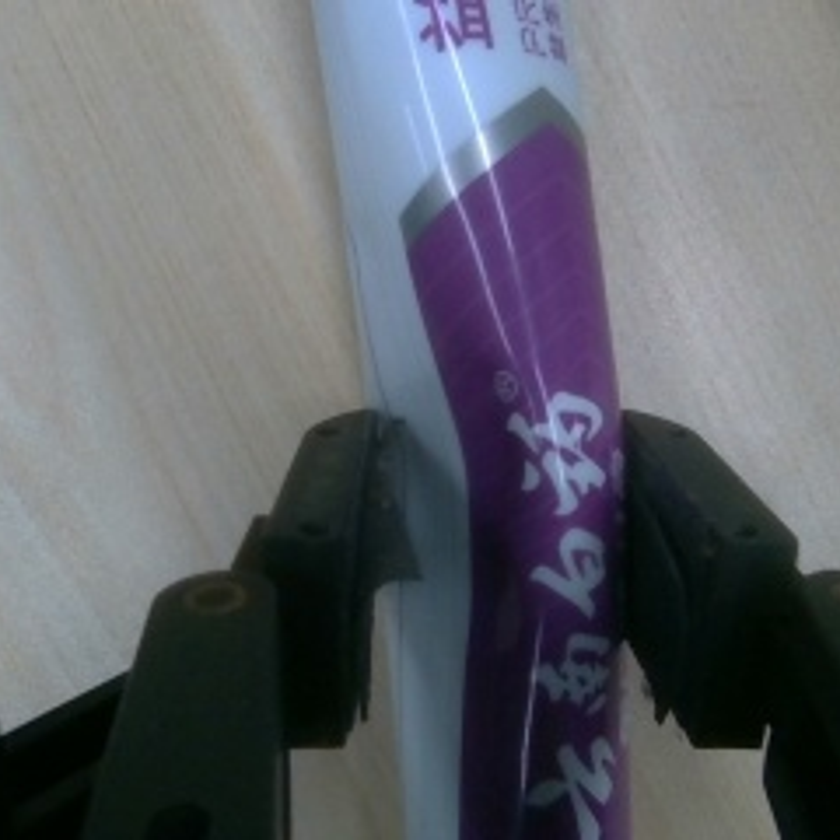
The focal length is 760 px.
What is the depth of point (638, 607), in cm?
7.7
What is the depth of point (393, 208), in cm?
7.3
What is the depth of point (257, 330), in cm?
11.4
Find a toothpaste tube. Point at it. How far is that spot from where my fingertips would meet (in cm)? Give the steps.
Where the fingertips would meet: at (482, 464), depth ≈ 11.2 cm
Toothpaste tube: at (477, 278), depth ≈ 7.1 cm
Forward = object depth - fingertip depth = 7.1 - 11.2 = -4.1 cm
Right of the fingertips ≈ -0.4 cm
Down from the fingertips ≈ -2.0 cm
Distance = sqrt(forward^2 + right^2 + down^2) = sqrt((-4.1)^2 + (-0.4)^2 + (-2.0)^2) = 4.6 cm
